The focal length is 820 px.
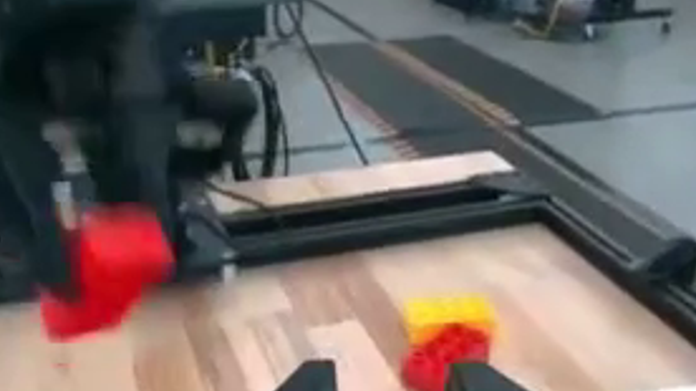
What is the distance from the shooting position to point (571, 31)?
4913mm

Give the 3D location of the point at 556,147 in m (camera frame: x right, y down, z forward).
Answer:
(0.819, -0.183, 3.288)

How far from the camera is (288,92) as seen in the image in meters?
3.81

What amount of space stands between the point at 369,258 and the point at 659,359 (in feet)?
0.83

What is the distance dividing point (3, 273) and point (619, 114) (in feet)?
11.15

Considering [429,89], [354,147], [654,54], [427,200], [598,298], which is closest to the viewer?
[598,298]

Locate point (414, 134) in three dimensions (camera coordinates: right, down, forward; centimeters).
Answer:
(27.0, -24.2, 340.3)

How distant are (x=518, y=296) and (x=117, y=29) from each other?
43.9cm

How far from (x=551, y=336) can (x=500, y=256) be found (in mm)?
127

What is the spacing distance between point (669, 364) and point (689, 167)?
9.053 feet

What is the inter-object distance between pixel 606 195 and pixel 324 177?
7.368ft

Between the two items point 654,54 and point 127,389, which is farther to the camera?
point 654,54

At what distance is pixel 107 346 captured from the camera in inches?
23.24

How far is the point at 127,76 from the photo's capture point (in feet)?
1.08

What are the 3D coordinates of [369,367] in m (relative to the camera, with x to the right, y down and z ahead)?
(0.015, 0.123, 0.577)

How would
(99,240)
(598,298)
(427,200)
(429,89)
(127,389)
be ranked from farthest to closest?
(429,89), (427,200), (598,298), (127,389), (99,240)

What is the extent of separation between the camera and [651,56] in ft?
14.83

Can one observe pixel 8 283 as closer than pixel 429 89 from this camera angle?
Yes

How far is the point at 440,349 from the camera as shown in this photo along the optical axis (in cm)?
56.6

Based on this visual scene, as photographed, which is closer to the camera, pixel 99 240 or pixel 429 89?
pixel 99 240

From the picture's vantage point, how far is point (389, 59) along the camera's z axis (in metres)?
4.39

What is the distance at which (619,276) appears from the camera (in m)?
0.69

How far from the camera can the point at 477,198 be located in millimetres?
806
